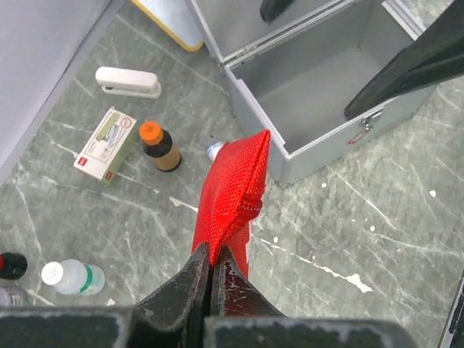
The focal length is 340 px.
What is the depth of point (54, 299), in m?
0.512
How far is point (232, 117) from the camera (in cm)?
56.6
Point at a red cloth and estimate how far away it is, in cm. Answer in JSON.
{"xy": [234, 183], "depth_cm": 13.0}
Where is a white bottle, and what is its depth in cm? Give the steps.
Position in the image: (72, 278)
Opposite edges: (72, 293), (74, 259)
Apparent size = √((74 - 72)² + (293 - 259)²) = 34 px
True size ≈ 4.4 cm
Depth = focal length × true size / apparent size = 340 × 4.4 / 34 = 44.0 cm
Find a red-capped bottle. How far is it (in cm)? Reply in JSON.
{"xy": [8, 266], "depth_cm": 50.2}
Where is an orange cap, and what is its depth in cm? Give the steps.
Position in the image: (150, 131)
Opposite edges: (144, 122), (157, 142)
Apparent size = √((157 - 144)² + (142 - 122)²) = 24 px
True size ≈ 3.2 cm
Depth = focal length × true size / apparent size = 340 × 3.2 / 24 = 45.3 cm
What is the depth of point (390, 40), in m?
0.499
